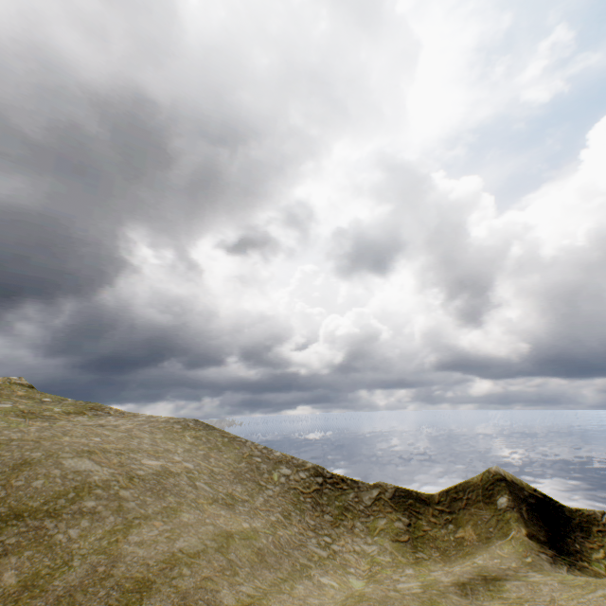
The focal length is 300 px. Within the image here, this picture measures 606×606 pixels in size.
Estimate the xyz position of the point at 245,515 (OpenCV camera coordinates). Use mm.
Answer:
(-3622, 13439, 19156)

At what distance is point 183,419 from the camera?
34719 millimetres

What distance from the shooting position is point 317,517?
2419cm

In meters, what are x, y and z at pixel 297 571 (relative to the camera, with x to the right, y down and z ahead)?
(-0.26, 13.30, 15.02)

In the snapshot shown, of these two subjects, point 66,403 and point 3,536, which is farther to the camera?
point 66,403

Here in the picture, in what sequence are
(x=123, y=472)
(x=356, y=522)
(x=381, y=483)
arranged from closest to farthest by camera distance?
(x=123, y=472) → (x=356, y=522) → (x=381, y=483)

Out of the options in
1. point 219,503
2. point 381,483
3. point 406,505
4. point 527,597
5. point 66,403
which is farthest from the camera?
point 66,403

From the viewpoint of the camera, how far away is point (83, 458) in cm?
1669

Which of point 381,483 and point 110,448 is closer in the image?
point 110,448

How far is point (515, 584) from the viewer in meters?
13.7

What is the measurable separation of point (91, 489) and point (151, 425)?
18.6m

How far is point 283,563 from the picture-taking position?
1523 centimetres

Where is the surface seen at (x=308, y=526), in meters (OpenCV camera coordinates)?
(0.38, 16.51, 22.34)

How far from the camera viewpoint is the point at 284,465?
29.4 metres

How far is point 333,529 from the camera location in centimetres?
2303

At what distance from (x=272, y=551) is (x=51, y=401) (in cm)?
3765

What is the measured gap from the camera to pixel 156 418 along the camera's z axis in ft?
117

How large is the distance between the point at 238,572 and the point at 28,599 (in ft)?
21.9

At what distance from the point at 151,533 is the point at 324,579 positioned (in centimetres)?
902

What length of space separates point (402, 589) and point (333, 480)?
53.5ft

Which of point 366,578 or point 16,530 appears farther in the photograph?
point 366,578

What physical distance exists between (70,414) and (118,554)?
99.2 ft

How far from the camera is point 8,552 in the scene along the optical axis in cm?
1026
